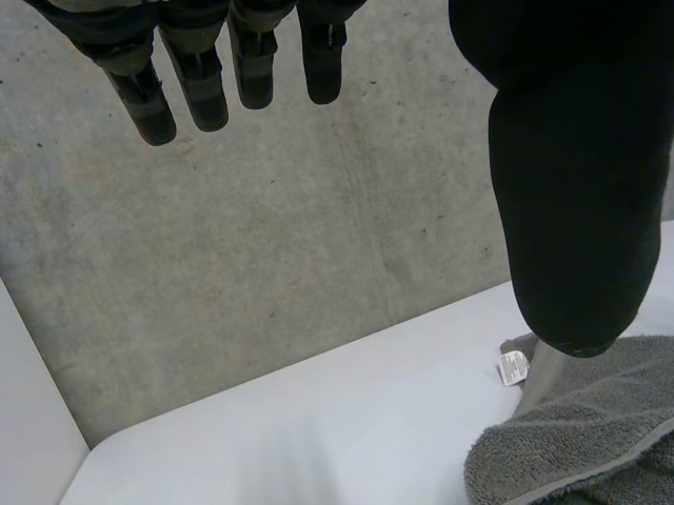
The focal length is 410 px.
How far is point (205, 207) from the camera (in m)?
0.667
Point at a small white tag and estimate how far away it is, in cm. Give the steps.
Location: (513, 363)
Endpoints: (509, 353), (519, 382)
Apparent size = √((519 − 509)² + (382 − 353)²) = 31 px
Physical size ≈ 4.2 cm
Depth = focal length × physical size ÷ apparent size = 410 × 4.2 ÷ 31 = 55.5 cm
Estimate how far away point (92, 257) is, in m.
0.643
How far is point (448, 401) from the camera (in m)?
0.532
